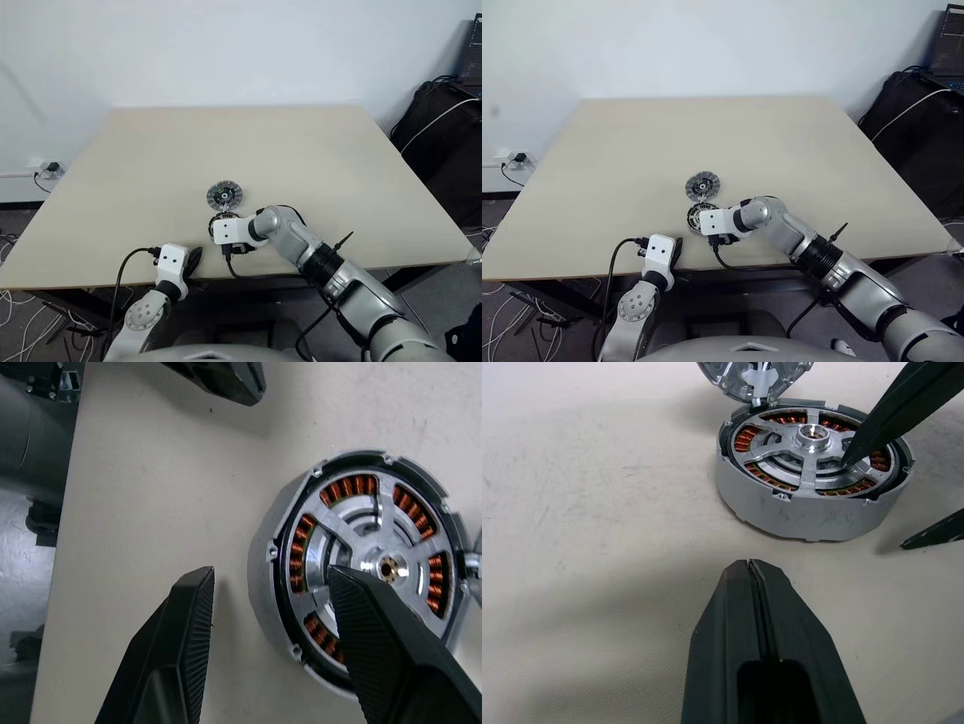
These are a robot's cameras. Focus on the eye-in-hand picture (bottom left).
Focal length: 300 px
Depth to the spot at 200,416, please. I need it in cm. approx. 12 cm
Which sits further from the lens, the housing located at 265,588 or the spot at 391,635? the housing located at 265,588
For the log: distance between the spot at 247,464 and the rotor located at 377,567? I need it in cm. approx. 7 cm
